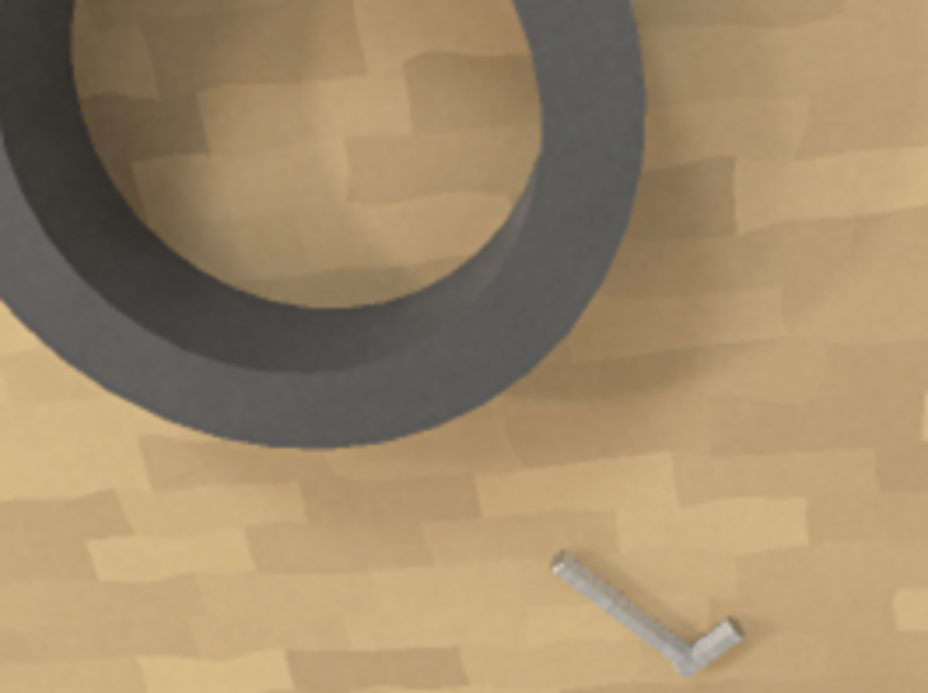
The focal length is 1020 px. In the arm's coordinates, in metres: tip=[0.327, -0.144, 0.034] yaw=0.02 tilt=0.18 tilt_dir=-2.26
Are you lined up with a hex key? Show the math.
Hex key: at (642, 624)
Going straight down, the gripper lands at: (509, 375)
Error right in the picture ≈ 0.026 m
Error up in the picture ≈ -0.064 m
Picture right, in the arm's axes = (cos(yaw), sin(yaw)) = (cos(0.02), sin(0.02)) = (1.000, 0.020)
Picture up, in the arm's axes = (-sin(yaw), cos(yaw)) = (-0.020, 1.000)
Move = error right * picture right + error up * picture up = 0.026 * (1.000, 0.020) + (-0.064) * (-0.020, 1.000) = (0.027, -0.063) m
Target = tip + move = (0.327, -0.144) + (0.027, -0.063) = (0.354, -0.207) m
Length of the move = sqrt(0.027^2 + (-0.063)^2) = 0.069 m
Lined up (within 0.02 m)? 0.069 >= 0.02, so no
